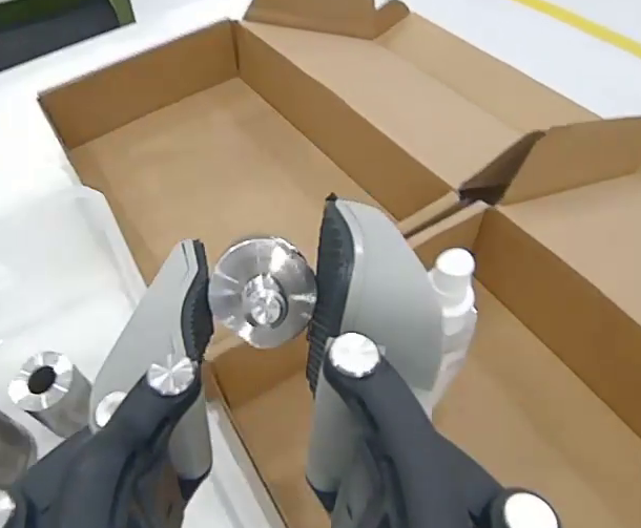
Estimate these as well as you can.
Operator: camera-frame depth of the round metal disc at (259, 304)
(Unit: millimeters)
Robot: 112 mm, roughly.
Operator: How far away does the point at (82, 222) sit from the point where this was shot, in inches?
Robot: Around 12.9 in.
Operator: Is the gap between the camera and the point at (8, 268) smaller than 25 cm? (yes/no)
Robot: No.
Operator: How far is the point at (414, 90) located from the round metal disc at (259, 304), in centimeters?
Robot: Around 43.8 cm.
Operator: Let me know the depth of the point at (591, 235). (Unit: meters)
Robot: Roughly 0.337 m from the viewpoint.
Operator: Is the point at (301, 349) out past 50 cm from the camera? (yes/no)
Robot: No.
